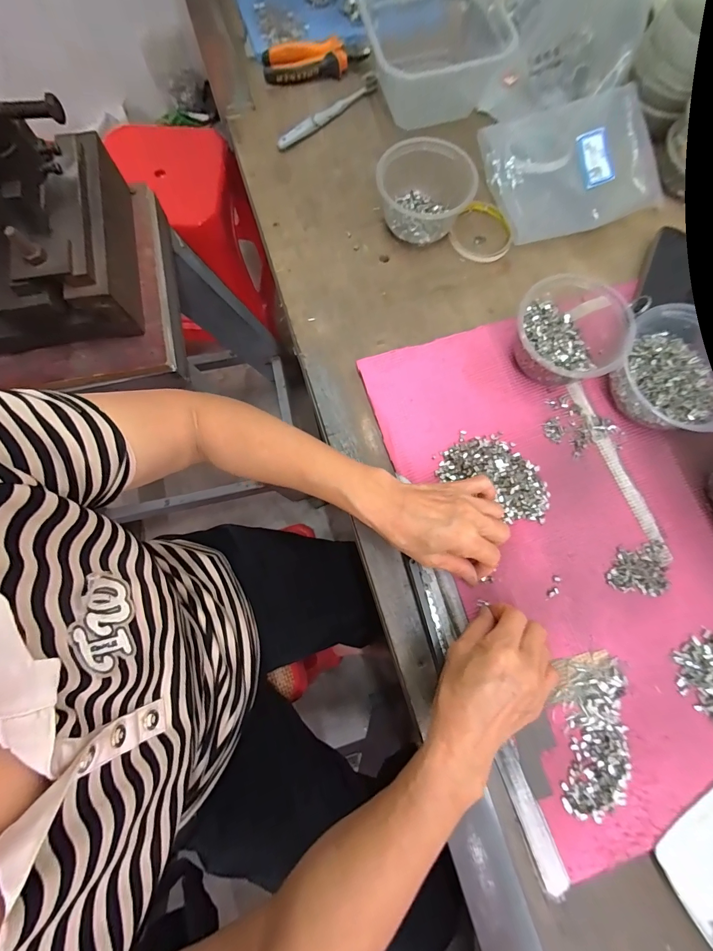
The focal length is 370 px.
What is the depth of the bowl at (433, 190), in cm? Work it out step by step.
Edge pixels: (426, 136), (426, 245)
Real size parallel to the image plane ≈ 13.3 cm
Size in the image = 245 - 136 = 109 px
Distance = focal length × real size / size in the image = 370 × 13.3 / 109 = 45.1 cm
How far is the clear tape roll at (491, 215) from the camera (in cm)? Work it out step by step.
Edge pixels: (448, 236), (511, 236)
Real size parallel to the image plane ≈ 8.2 cm
Size in the image = 511 - 448 = 63 px
Distance = focal length × real size / size in the image = 370 × 8.2 / 63 = 48.2 cm
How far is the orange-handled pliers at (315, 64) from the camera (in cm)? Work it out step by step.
Edge pixels: (262, 66), (370, 52)
Real size parallel to the image plane ≈ 15.6 cm
Size in the image = √((370 - 262)² + (66 - 52)²) = 109 px
Distance = focal length × real size / size in the image = 370 × 15.6 / 109 = 53.0 cm
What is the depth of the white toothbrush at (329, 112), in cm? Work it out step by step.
Edge pixels: (278, 149), (377, 79)
Real size parallel to the image plane ≈ 17.0 cm
Size in the image = √((377 - 278)² + (149 - 79)²) = 121 px
Distance = focal length × real size / size in the image = 370 × 17.0 / 121 = 52.0 cm
